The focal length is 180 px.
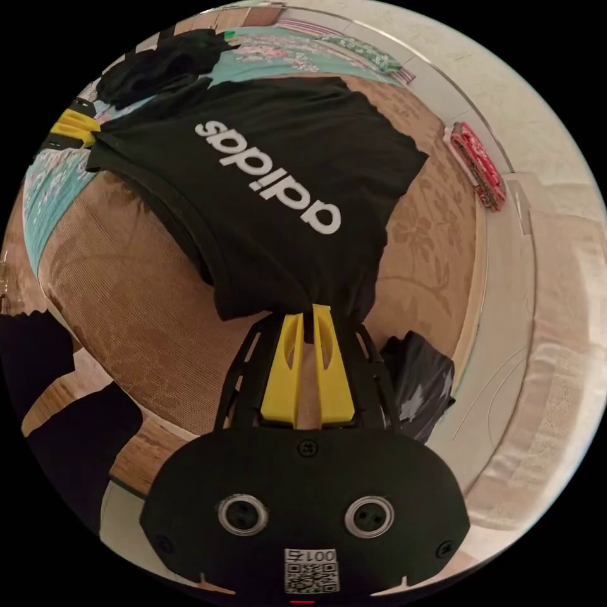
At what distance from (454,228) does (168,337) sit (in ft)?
2.470

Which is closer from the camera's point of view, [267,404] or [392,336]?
[267,404]

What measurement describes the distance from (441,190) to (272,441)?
724 millimetres

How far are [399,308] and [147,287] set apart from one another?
40.5cm

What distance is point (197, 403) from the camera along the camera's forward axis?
0.190 metres

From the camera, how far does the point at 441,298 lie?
0.372 m

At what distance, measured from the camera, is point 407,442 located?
0.043 meters

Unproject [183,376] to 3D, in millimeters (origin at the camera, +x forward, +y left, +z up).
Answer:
(184, 154, -84)

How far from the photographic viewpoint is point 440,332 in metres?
0.368

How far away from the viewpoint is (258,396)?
0.065 metres

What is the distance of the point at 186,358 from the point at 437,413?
0.479 meters

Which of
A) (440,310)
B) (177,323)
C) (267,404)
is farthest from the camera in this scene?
(440,310)

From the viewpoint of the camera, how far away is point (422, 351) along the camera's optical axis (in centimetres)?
25.2

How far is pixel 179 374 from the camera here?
18.2 centimetres

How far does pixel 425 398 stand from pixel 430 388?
2.2 cm

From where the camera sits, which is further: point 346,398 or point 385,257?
point 385,257

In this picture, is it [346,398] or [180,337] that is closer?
[346,398]

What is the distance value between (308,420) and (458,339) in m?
0.487

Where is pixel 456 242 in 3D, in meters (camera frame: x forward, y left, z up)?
(0.414, -0.480, 0.213)

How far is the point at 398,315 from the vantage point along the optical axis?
31.6 centimetres

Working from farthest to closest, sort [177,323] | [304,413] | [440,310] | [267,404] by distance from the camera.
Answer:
[440,310], [304,413], [177,323], [267,404]

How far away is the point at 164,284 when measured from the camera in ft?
0.561

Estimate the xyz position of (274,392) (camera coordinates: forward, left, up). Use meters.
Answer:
(0.067, 0.012, -0.034)
